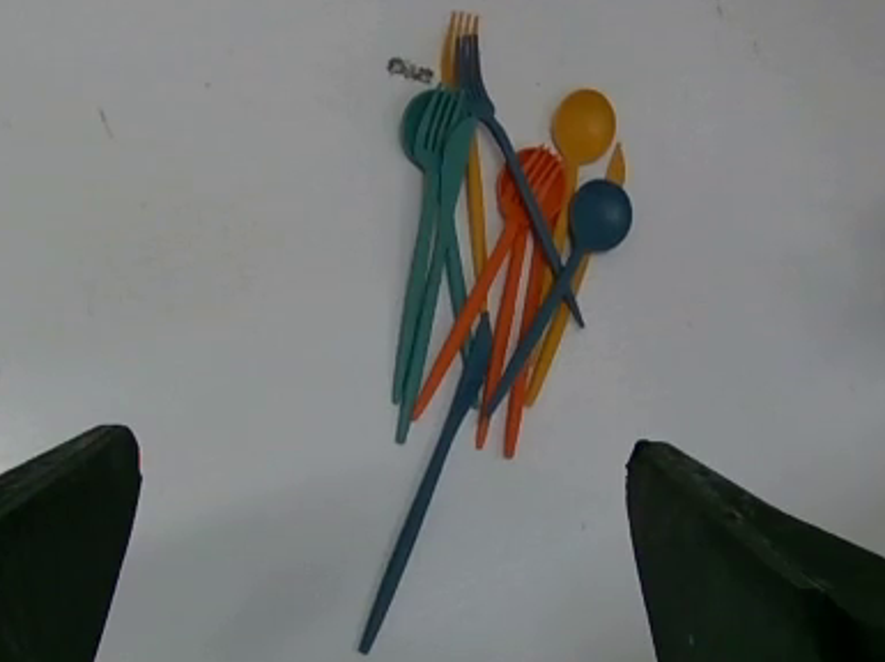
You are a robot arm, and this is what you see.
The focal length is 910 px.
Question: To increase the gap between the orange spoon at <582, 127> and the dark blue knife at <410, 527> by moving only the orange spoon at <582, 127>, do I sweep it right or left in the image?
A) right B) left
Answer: A)

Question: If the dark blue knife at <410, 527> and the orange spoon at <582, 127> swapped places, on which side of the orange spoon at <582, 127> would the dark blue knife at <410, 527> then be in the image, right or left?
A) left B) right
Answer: B)

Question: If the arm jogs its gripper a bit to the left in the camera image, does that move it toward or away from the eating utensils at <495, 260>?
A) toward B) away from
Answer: B)

